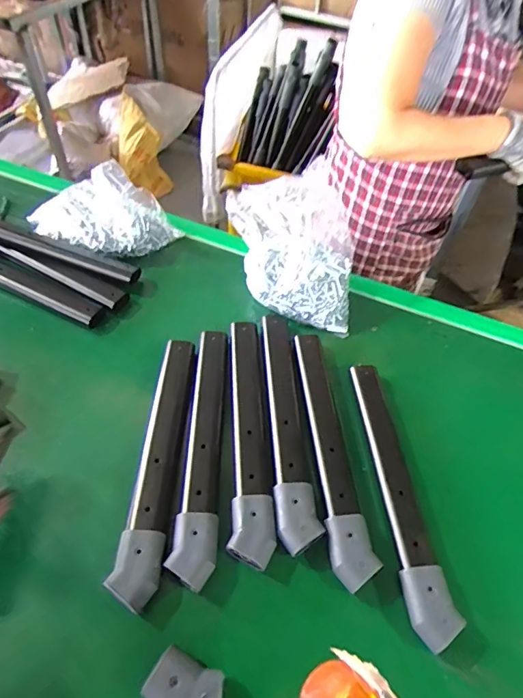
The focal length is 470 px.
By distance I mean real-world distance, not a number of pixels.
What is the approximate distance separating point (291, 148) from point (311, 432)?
1201 mm

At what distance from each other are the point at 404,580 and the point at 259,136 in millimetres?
1458

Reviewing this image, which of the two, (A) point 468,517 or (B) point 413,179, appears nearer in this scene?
(A) point 468,517

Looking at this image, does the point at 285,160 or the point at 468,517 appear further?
the point at 285,160

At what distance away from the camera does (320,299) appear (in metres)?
0.784

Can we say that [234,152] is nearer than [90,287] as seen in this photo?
No

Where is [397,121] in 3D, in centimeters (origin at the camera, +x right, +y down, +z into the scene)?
(20.6, -34.5, 71.1)

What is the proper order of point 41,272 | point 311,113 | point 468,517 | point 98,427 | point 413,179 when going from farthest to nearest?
1. point 311,113
2. point 413,179
3. point 41,272
4. point 98,427
5. point 468,517

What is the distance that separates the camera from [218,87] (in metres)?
1.321

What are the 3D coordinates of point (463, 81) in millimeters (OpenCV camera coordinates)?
(336, -444, 776)

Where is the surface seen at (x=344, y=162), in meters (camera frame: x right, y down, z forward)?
(0.166, -0.374, 0.936)

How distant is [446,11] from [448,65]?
0.083m

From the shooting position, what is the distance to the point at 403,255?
102.6cm

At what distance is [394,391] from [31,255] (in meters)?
0.645

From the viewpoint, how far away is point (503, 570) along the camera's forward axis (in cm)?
57.5

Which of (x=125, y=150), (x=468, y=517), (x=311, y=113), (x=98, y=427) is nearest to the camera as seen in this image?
(x=468, y=517)

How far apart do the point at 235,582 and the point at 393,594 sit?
18.6 centimetres

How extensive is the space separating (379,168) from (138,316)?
53.2 cm

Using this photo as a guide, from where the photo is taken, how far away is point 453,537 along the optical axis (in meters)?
0.586

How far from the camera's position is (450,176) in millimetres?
913

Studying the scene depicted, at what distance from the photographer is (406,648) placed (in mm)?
524

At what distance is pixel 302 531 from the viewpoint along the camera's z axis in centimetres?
56.1

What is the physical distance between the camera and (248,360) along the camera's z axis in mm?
730
